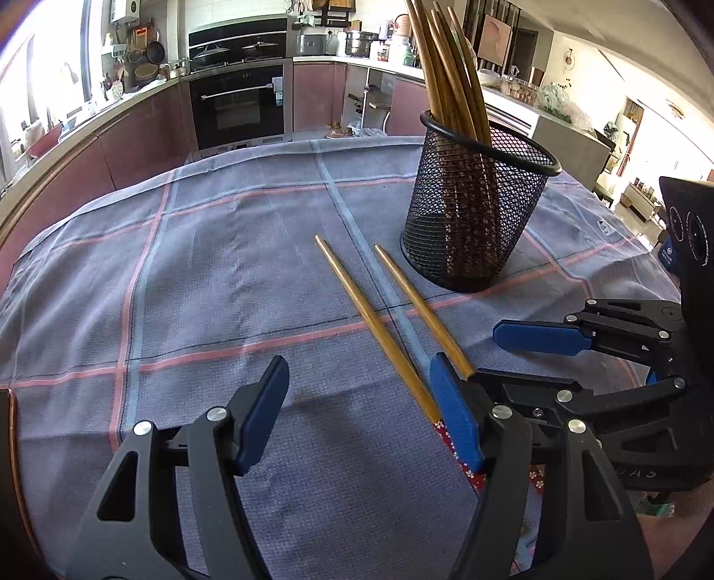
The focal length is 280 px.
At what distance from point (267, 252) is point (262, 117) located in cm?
231.3

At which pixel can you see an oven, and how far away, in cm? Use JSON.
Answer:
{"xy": [241, 107], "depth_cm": 172.3}

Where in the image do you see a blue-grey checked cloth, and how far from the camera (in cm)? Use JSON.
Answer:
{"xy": [201, 268], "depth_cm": 16.8}

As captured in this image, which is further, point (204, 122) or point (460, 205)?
point (204, 122)

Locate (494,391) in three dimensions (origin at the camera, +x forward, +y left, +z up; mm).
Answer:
(111, -63, -48)

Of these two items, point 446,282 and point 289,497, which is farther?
point 446,282

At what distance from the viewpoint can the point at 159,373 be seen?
0.117 metres

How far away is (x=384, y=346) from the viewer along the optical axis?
14.6 centimetres

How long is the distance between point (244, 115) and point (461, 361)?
2.424 m

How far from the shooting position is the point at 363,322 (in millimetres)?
156

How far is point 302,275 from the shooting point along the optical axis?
0.571 feet

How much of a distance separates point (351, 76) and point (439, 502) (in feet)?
7.171

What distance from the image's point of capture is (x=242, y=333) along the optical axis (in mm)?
142

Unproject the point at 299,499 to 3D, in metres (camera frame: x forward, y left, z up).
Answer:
(0.091, 0.026, -0.091)

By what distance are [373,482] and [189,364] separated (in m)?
0.110

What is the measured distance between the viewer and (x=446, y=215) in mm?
150

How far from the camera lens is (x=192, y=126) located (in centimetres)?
161.9

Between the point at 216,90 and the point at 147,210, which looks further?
the point at 216,90

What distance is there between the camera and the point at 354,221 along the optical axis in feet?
0.712

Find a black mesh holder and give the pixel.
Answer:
[473, 223]
